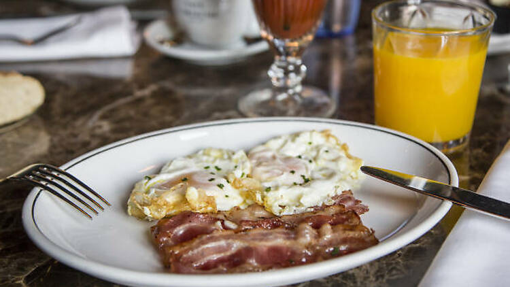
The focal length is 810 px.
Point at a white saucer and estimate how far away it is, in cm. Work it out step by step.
Pixel: (195, 49)
Endpoints: (143, 37), (266, 49)
Size in the image = √((266 − 143)² + (49 − 37)²) = 124 px
Physical size ≈ 12.2 cm
Depth = focal length × physical size ÷ size in the image = 810 × 12.2 ÷ 124 = 79.7 cm
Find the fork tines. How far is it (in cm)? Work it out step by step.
Pixel: (64, 186)
Endpoints: (30, 169), (109, 205)
Size in the image = √((109 − 30)² + (205 − 169)²) = 87 px
Physical size ≈ 5.6 cm
Depth = focal length × physical size ÷ size in the image = 810 × 5.6 ÷ 87 = 52.1 cm
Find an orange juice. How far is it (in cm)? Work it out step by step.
Pixel: (428, 81)
Endpoints: (375, 90), (481, 75)
Size in the image = √((481 − 375)² + (90 − 75)²) = 107 px
Physical size ≈ 7.8 cm
Depth = focal length × physical size ÷ size in the image = 810 × 7.8 ÷ 107 = 59.0 cm
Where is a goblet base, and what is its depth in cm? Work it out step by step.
Pixel: (287, 103)
Endpoints: (237, 103), (336, 105)
Size in the image = √((336 − 237)² + (105 − 103)²) = 99 px
Physical size ≈ 8.6 cm
Depth = focal length × physical size ÷ size in the image = 810 × 8.6 ÷ 99 = 70.4 cm
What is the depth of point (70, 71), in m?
0.804
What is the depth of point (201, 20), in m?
0.791
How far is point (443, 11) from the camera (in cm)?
62.3
